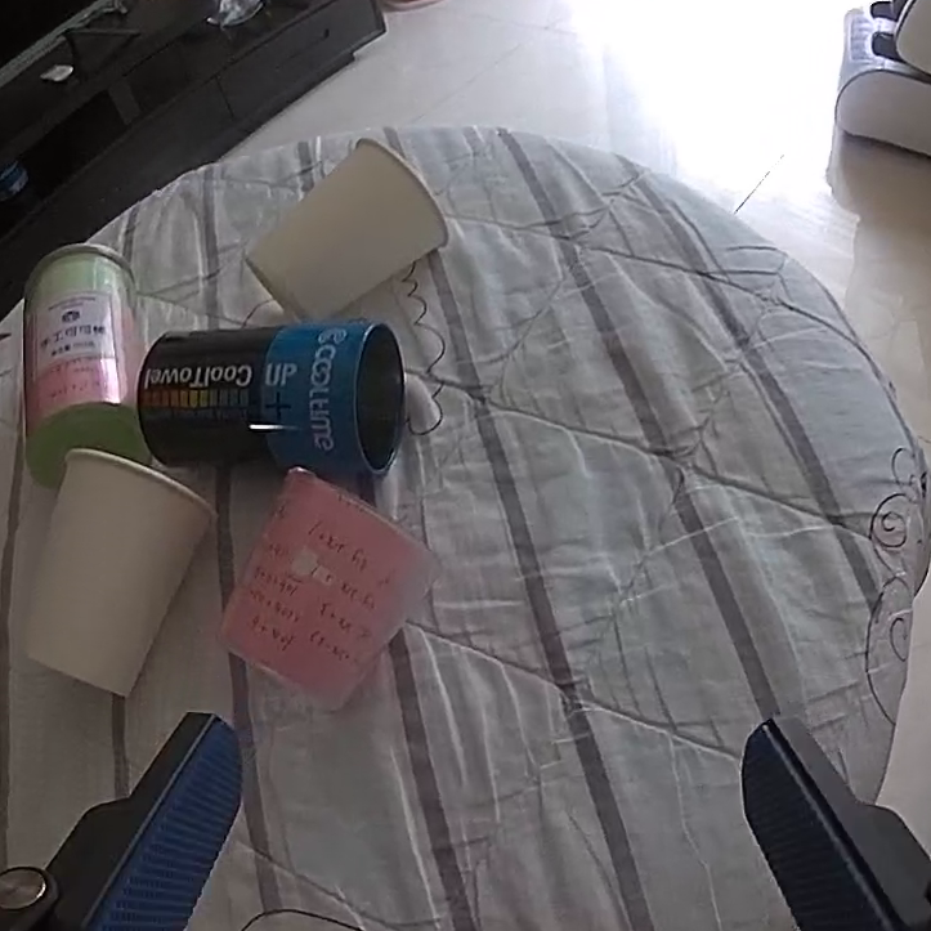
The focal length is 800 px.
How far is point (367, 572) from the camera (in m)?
0.272
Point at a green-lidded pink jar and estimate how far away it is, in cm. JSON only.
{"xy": [84, 347], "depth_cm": 33.8}
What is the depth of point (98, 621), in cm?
28.2
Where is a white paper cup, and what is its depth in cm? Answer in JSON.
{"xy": [126, 532], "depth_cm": 28.9}
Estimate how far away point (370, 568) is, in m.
0.272
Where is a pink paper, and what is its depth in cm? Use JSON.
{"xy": [334, 578], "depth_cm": 26.7}
